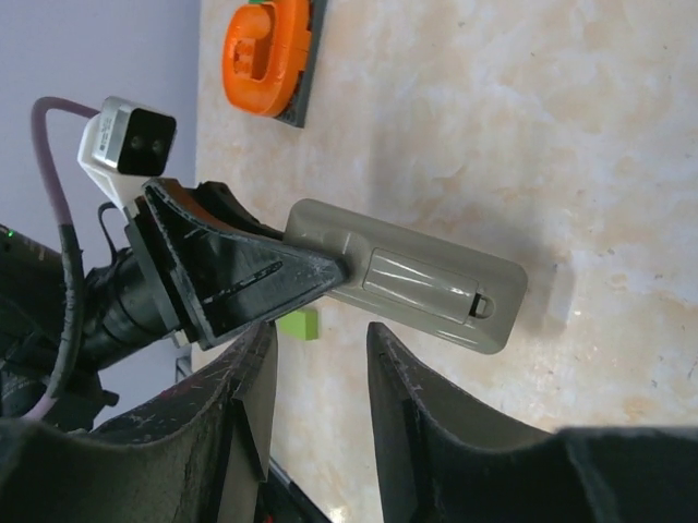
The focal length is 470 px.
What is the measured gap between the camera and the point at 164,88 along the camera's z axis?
66.7cm

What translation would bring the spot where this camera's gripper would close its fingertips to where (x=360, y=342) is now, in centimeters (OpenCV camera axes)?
(1.8, 4.3, 22.5)

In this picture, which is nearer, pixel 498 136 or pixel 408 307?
pixel 408 307

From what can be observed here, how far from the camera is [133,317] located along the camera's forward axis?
0.283 m

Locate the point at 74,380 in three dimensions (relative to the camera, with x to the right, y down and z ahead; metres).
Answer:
(-0.180, 0.078, 0.300)

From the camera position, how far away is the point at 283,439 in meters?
0.483

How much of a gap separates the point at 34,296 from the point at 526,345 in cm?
27.8

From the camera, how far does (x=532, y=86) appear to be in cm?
25.0

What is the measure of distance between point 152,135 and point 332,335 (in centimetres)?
21.2

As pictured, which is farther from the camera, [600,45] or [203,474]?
[600,45]

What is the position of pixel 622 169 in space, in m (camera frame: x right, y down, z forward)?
(0.124, -0.042, 0.217)

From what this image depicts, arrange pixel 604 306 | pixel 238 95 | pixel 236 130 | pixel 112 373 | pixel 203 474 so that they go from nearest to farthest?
pixel 203 474, pixel 604 306, pixel 238 95, pixel 236 130, pixel 112 373

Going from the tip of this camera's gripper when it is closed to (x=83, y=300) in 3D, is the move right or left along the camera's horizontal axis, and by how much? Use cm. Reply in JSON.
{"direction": "left", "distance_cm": 15.2}

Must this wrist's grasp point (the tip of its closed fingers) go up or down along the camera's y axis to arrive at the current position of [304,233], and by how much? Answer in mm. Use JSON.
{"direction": "up", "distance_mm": 37}

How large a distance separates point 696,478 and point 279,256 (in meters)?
0.229

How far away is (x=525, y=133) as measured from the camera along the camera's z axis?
0.254 metres

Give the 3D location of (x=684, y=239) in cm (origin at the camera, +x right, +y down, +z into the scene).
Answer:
(13.9, -0.9, 19.9)

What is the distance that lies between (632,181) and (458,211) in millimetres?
99

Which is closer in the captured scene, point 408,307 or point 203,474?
point 203,474

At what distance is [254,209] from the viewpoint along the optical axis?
1.683 feet

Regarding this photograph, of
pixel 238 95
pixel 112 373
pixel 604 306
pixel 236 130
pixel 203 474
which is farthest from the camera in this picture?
pixel 112 373

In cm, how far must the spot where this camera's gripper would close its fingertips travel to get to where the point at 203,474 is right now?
8.6

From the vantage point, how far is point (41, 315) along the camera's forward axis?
0.266m

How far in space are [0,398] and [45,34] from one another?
48.9 centimetres

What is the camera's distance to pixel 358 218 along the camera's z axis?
0.835 feet

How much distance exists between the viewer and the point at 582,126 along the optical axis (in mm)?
230

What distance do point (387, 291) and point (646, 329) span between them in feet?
0.384
